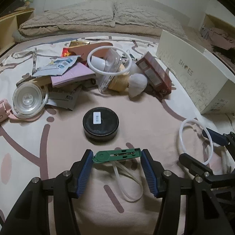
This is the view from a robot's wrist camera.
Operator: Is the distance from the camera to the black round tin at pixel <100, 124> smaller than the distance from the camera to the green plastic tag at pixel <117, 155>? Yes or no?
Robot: No.
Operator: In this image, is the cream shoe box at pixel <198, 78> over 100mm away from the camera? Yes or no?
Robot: Yes.
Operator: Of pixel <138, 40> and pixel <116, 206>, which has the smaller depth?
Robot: pixel <116, 206>
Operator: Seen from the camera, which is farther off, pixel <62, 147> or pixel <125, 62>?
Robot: pixel <125, 62>
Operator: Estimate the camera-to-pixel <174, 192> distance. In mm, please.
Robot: 52
